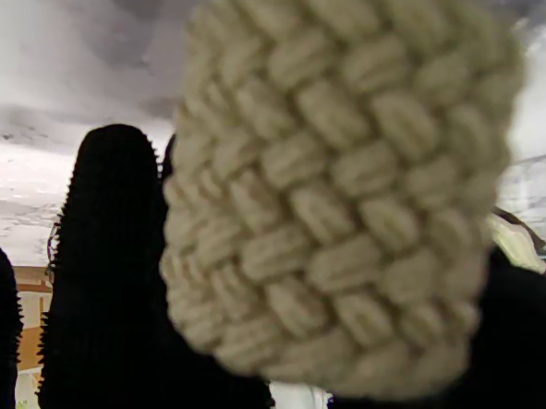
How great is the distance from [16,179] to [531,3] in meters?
0.136

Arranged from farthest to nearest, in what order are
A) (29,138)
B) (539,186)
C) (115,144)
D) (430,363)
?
(539,186) > (29,138) > (115,144) > (430,363)

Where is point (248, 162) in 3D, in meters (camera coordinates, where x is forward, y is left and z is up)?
(0.064, 0.003, 0.005)

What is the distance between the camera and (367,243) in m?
0.062

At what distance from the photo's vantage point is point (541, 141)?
15.2 cm

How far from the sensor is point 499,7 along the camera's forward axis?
0.081 metres

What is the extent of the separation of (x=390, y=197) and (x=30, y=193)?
0.468ft

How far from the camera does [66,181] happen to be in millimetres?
156

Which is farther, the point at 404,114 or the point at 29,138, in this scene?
the point at 29,138

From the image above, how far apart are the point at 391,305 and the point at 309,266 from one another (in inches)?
0.41

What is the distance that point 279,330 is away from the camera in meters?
0.062

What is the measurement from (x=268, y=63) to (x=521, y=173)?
0.150 metres

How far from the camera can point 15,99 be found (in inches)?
3.69

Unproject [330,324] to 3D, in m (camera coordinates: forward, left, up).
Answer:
(0.061, -0.007, -0.014)

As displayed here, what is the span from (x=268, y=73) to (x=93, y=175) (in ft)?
0.120

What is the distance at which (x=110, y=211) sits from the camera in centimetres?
8.0

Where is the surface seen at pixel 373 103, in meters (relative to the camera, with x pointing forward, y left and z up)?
(0.063, -0.011, 0.011)

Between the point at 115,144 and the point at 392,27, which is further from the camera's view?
the point at 115,144

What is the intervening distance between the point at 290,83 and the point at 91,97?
1.99 inches

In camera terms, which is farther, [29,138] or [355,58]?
[29,138]

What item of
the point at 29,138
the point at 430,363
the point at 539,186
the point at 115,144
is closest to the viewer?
the point at 430,363

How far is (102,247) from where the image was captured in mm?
77

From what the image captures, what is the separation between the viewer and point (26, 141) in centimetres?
11.7
